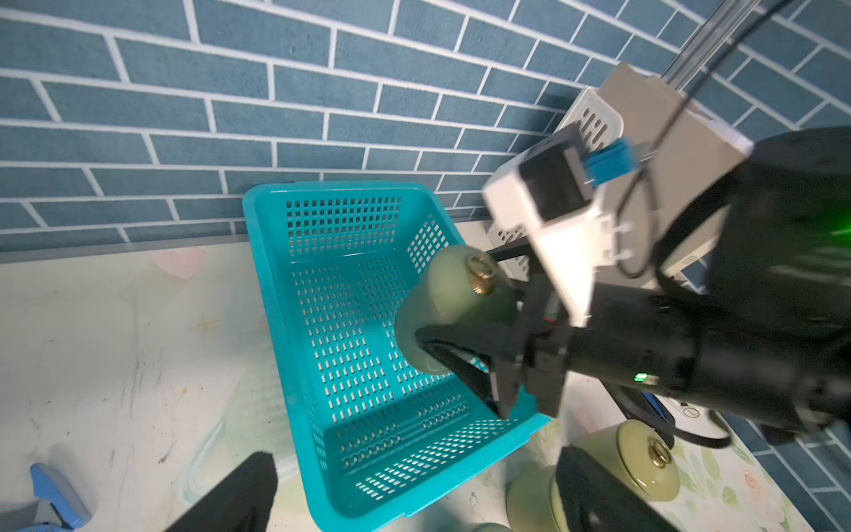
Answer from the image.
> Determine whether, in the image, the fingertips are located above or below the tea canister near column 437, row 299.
below
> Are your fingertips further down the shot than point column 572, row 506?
no
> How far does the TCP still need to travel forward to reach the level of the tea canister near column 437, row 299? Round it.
roughly 5 inches
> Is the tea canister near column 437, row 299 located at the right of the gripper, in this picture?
yes
